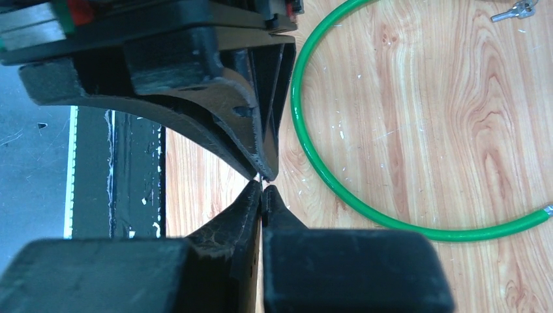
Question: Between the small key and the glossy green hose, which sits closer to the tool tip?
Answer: The glossy green hose

